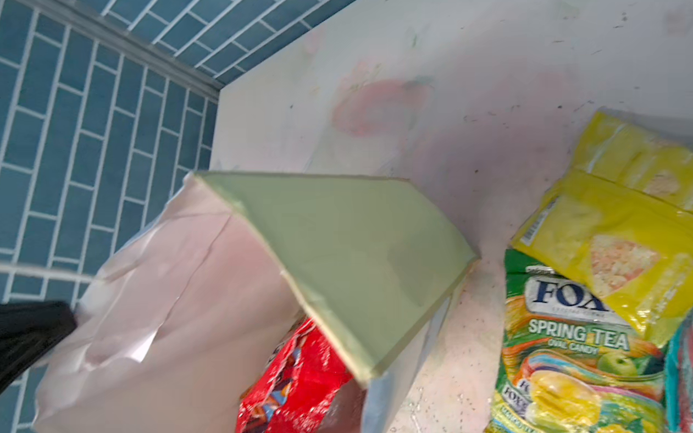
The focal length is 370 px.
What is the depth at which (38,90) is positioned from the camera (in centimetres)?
72.2

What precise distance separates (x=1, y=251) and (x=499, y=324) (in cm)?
75.2

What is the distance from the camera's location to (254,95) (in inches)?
31.05

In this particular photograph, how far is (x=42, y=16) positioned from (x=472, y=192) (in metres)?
0.79

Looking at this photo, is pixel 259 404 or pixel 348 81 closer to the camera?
pixel 259 404

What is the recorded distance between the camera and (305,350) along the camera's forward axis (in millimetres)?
258

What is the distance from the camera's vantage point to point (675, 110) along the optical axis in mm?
276

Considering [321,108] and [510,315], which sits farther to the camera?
[321,108]

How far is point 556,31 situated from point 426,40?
0.542 ft

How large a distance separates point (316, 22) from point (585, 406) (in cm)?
69.4

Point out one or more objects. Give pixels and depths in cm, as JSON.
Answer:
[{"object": "Spring Tea pack", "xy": [585, 371], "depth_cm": 24.5}, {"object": "yellow pack", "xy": [646, 211], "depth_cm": 23.3}]

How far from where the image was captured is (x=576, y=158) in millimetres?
302

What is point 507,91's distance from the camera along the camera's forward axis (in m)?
0.39

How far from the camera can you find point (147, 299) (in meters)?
0.23

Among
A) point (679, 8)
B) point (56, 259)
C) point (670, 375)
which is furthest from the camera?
point (56, 259)

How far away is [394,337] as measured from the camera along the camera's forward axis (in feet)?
0.53

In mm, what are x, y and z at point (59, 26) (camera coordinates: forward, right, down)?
(760, -490, -303)

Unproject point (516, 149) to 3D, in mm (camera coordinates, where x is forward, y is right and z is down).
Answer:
(365, 174, -62)
